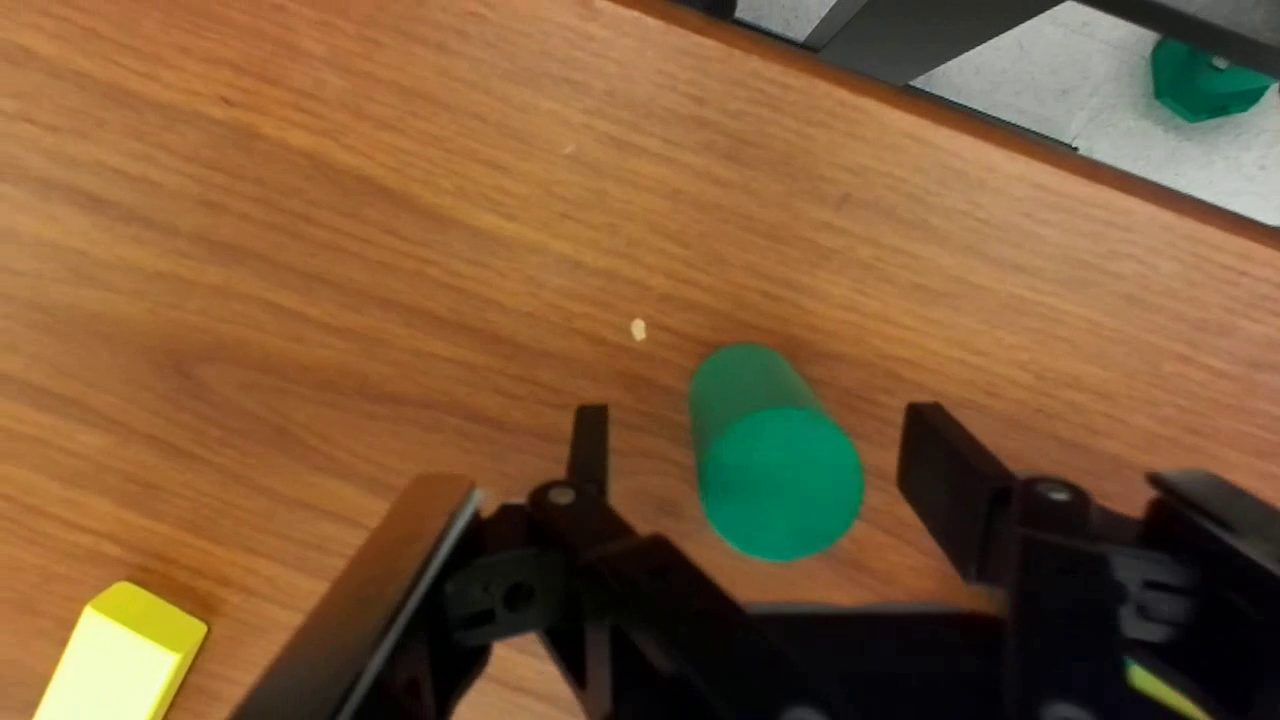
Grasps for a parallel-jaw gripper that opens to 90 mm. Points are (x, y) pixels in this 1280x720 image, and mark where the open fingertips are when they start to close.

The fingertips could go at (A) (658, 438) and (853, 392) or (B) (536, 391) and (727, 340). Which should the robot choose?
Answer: A

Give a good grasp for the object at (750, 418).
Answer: [[650, 477], [872, 389]]

